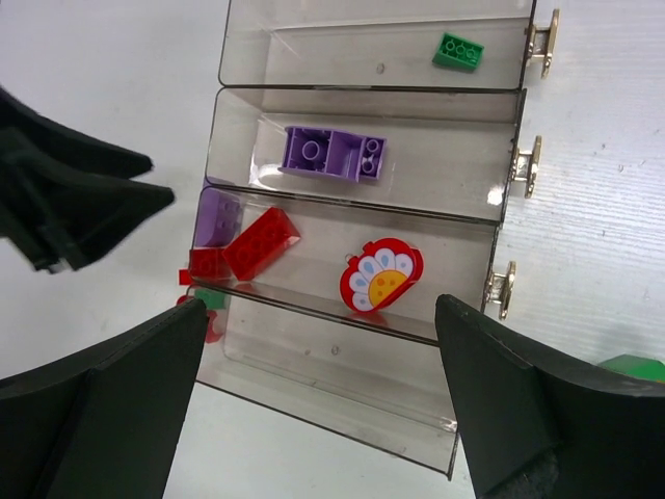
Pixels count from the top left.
the purple brick located at (333, 153) distance from fingertips: 6.3 inches
the dark green brick located at (457, 50) depth along approach from fingertips: 9.1 inches
the red brick located at (262, 242) left or right of hand: left
the red brick located at (262, 242) distance along gripper axis: 5.9 inches
the dark green brick located at (457, 50) left-right offset from the gripper axis: right: 3.9 inches
